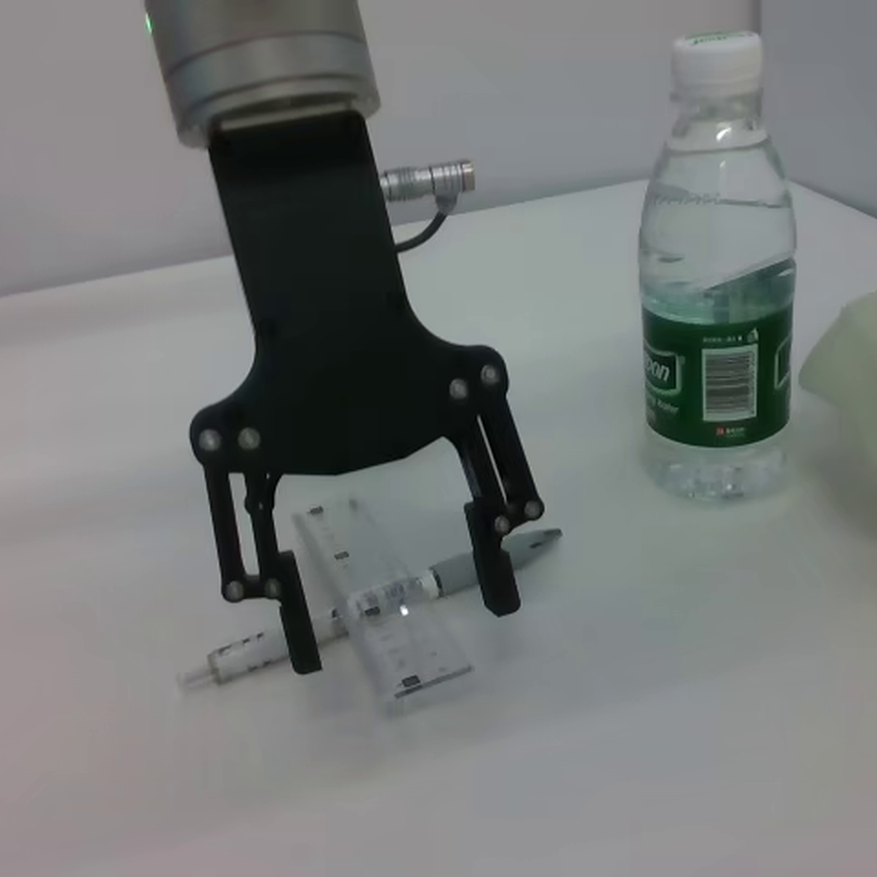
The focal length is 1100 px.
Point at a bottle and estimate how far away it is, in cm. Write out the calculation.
Location: (717, 242)
Edges: (640, 266), (793, 266)
Size in the image = 793 - 640 = 153 px
Real size ≈ 5.7 cm
Distance from the camera = focal length * real size / size in the image = 1100 * 5.7 / 153 = 41.0 cm
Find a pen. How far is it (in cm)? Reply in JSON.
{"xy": [262, 649], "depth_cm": 38.2}
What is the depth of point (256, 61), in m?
0.263
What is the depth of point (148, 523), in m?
0.476
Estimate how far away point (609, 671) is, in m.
0.368
